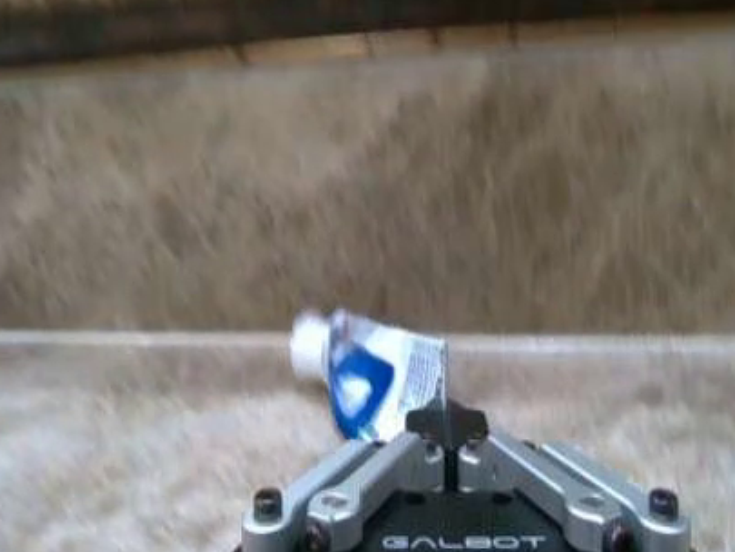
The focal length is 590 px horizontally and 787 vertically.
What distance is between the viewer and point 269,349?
14.12 inches

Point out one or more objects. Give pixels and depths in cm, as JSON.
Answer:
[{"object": "pinched tube", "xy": [371, 367], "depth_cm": 28.7}]

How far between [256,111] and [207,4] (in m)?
0.049

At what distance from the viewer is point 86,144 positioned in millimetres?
361

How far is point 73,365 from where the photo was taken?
14.66 inches

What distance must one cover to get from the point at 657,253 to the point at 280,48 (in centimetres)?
21.7

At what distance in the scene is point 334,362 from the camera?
30.1cm

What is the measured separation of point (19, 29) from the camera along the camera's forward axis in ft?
1.128

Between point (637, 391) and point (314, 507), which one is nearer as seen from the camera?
point (314, 507)

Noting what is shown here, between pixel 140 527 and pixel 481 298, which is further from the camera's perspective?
pixel 481 298

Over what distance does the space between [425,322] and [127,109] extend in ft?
0.640

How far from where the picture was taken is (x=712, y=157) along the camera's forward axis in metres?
0.281

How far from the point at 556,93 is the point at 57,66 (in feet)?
0.929

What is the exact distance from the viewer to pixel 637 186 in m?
0.293

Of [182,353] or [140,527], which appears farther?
[182,353]

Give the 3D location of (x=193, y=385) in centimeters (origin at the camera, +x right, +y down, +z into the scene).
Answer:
(-9.6, 4.5, 33.9)

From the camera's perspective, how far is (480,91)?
11.80 inches

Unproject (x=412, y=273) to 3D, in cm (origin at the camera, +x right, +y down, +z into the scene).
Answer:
(2.6, -0.1, 33.5)
